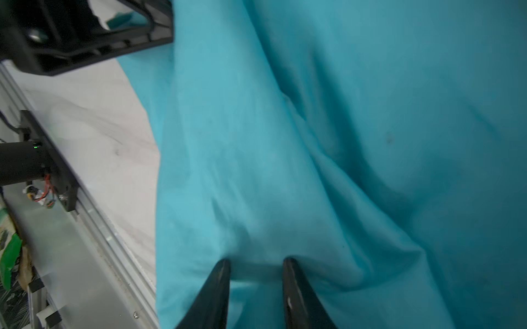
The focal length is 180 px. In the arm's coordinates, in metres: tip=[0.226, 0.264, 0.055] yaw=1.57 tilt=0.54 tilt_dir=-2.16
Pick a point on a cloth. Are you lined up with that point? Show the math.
Cloth: at (412, 159)
Spot straight below the gripper: (259, 269)
Offset right in the image ≈ 0.065 m
Offset up in the image ≈ 0.053 m
Image right, in the arm's axes = (cos(yaw), sin(yaw)) = (cos(1.57), sin(1.57)) = (0.001, 1.000)
Image up, in the arm's axes = (-sin(yaw), cos(yaw)) = (-1.000, 0.001)
Move = offset right * image right + offset up * image up = 0.065 * (0.001, 1.000) + 0.053 * (-1.000, 0.001) = (-0.053, 0.065) m
New position = tip + move = (0.226, 0.264) + (-0.053, 0.065) = (0.173, 0.329) m
Length of the move = sqrt((-0.053)^2 + 0.065^2) = 0.084 m
Lined up (within 0.02 m)? 0.084 >= 0.02, so no
